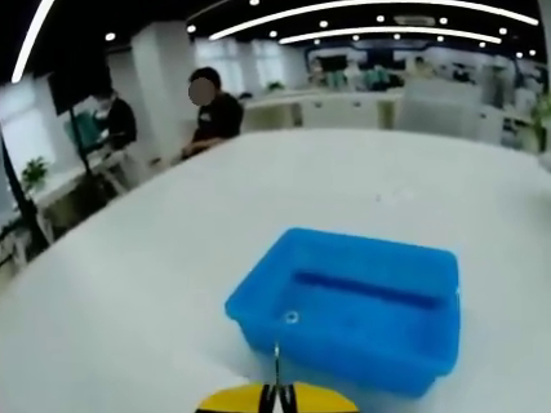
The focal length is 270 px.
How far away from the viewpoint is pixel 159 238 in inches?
17.40

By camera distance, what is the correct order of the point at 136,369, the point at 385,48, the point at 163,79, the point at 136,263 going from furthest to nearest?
the point at 385,48, the point at 163,79, the point at 136,263, the point at 136,369

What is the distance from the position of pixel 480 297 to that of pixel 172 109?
3797 mm

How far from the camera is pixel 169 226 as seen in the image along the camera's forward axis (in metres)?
0.477

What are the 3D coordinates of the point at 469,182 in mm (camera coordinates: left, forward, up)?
(-390, 454, 64)

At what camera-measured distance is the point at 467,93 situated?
102.0 centimetres

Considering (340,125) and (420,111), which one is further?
(340,125)

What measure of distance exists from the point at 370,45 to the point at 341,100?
10.071 ft

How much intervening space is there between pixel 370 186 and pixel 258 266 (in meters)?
0.324

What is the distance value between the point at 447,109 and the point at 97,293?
1.499m

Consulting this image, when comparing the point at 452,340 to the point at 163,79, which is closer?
the point at 452,340

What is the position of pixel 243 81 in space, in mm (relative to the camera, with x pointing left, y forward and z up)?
(637, 5093, 2533)

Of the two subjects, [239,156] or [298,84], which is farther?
[298,84]

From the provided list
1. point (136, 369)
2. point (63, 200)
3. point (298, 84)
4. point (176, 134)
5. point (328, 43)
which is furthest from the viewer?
point (298, 84)

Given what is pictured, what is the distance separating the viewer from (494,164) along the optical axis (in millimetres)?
534

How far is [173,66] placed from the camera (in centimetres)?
321.1

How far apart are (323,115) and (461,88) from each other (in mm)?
1638

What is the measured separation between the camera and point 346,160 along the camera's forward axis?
639mm

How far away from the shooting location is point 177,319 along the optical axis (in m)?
0.264

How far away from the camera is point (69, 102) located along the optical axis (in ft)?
4.293

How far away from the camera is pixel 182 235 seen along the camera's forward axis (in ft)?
1.422

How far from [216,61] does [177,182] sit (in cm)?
485.3

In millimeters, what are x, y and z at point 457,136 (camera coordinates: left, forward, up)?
(-888, 1107, 383)
